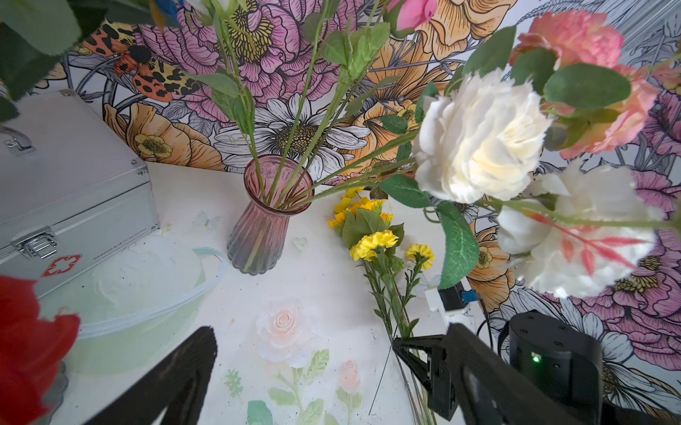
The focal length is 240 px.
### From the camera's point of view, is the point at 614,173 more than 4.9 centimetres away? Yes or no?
Yes

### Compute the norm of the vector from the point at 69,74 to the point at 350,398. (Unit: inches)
25.6 inches

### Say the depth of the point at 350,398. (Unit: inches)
16.4 inches

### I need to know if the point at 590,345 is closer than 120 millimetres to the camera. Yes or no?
No

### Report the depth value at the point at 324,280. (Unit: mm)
520 millimetres

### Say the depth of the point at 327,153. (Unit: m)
0.598 metres

